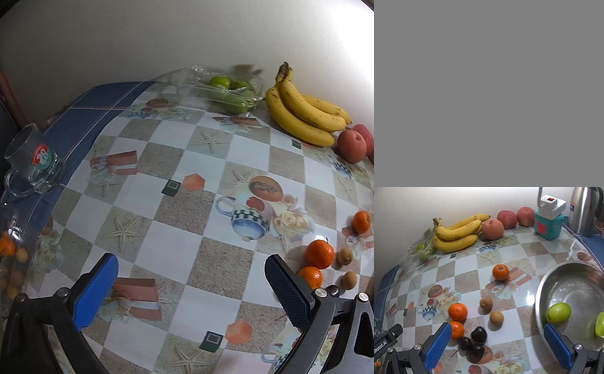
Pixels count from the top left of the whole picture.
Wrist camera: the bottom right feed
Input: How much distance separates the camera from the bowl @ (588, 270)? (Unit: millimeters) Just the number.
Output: 184
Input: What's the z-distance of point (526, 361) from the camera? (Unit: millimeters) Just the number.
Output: 142
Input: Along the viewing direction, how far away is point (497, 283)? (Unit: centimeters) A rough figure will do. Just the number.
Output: 24
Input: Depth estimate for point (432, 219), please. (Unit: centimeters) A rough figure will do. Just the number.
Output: 38
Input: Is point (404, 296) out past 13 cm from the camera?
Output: Yes.
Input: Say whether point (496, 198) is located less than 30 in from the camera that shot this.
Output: Yes.
